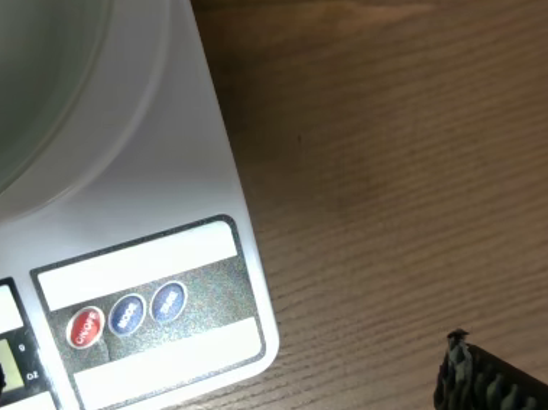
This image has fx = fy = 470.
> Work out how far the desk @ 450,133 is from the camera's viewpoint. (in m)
It's 0.203 m away.
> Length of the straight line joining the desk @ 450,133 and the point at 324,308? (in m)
About 0.089 m apart.
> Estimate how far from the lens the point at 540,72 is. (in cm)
About 21.3 cm from the camera.
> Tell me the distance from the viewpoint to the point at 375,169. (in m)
I'd estimate 0.195 m.
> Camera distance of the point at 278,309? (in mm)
Close to 187 mm.
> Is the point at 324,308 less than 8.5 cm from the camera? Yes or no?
no
